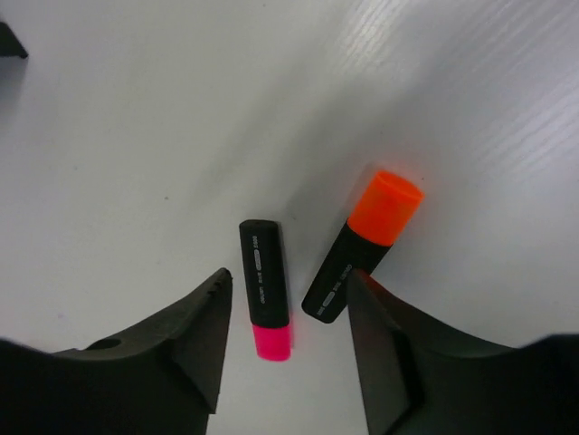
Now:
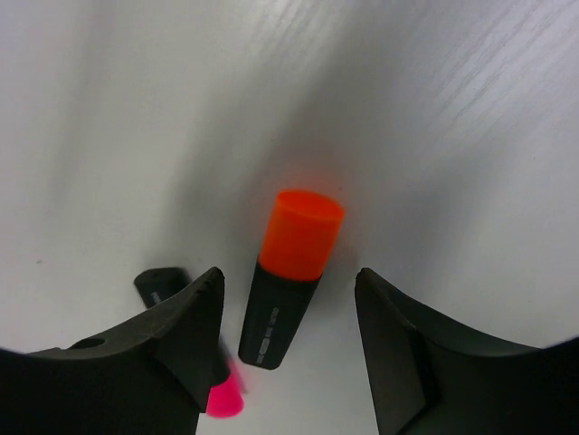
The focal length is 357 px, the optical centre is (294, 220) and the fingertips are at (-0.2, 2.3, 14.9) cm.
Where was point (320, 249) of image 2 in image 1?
[398, 222]
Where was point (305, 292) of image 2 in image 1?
[377, 255]
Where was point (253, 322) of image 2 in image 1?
[325, 275]
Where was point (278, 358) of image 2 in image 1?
[335, 313]
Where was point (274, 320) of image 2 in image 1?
[345, 275]
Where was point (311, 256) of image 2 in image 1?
[390, 225]
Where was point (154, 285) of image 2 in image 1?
[256, 230]
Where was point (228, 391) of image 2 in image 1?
[284, 336]
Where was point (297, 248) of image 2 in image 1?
[382, 216]
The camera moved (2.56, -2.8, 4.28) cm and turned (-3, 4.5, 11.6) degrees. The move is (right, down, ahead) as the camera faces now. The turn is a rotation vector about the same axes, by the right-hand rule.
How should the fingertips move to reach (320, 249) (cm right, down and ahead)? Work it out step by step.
Match in image 1: (398, 222)
Lens distortion: small
Without the rotation = (398, 222) rotated by (3, -4.5, -11.6) degrees = (365, 186)
Disparity in y = 186 - 249 = -63 px
Pixels from centre = 186 - 220 = -34 px
Depth = (focal length * move down - pixels from centre * move ahead) / disparity = (357 * (-2.8) - (-34) * 4.28) / (-63) = (-999.6 - (-145.52)) / (-63) = -854.08 / (-63) = 13.6 cm
Right of the camera = (x - centre x) * depth / focal length = (320 - 294) * 13.6 / 357 = 1.0 cm
Down from the camera = (y - centre y) * depth / focal length = (249 - 220) * 13.6 / 357 = 1.1 cm
From the fingertips = (right, down, depth) - fingertips = (1.0, 1.1, 13.6) - (-0.2, 2.3, 14.9) = (1.2, -1.2, -1.3) cm
Between the fingers? maybe
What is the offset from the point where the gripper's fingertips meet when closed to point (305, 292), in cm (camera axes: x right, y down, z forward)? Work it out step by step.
Match in image 1: (377, 255)
Lens distortion: small
Without the rotation = (377, 255) rotated by (3, -4.5, -11.6) degrees = (351, 222)
Disparity in y = 222 - 292 = -70 px
Pixels from centre = 222 - 220 = 2 px
Depth = (focal length * move down - pixels from centre * move ahead) / disparity = (357 * (-2.8) - 2 * 4.28) / (-70) = (-999.6 - 8.56) / (-70) = -1008.16 / (-70) = 14.4 cm
Right of the camera = (x - centre x) * depth / focal length = (305 - 294) * 14.4 / 357 = 0.4 cm
Down from the camera = (y - centre y) * depth / focal length = (292 - 220) * 14.4 / 357 = 2.9 cm
From the fingertips = (right, down, depth) - fingertips = (0.4, 2.9, 14.4) - (-0.2, 2.3, 14.9) = (0.6, 0.6, -0.5) cm
Between the fingers? yes
